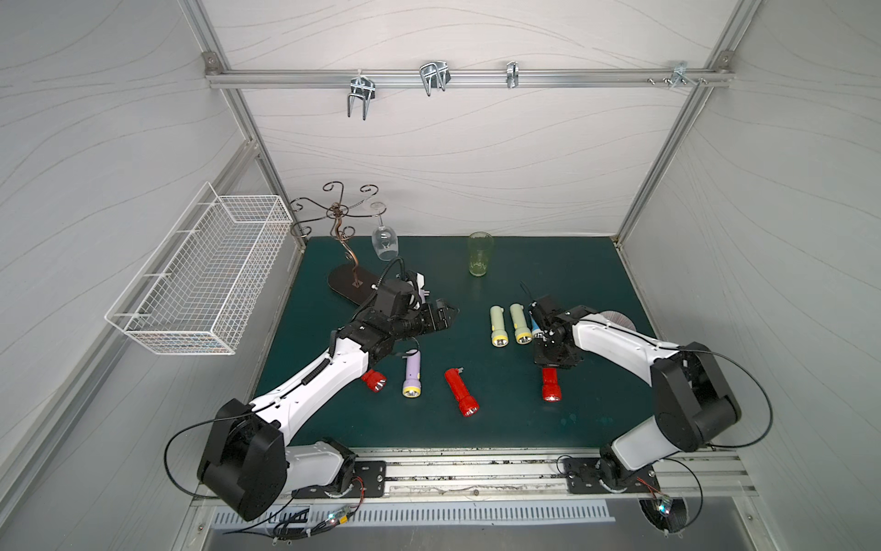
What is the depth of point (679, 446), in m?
0.473
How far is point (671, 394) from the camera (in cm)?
45.5
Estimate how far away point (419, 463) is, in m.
0.783
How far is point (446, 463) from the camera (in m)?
0.784
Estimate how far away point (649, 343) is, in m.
0.526
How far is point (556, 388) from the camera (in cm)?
84.5
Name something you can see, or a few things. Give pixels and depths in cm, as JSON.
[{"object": "metal wine glass rack", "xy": [337, 212], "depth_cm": 85.9}, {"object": "green glass tumbler", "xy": [480, 244], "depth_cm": 107.0}, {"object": "clear wine glass", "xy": [386, 238], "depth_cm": 91.5}]
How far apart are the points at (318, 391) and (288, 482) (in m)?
0.124
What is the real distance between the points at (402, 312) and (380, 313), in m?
0.041
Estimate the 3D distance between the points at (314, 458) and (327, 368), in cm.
17.6
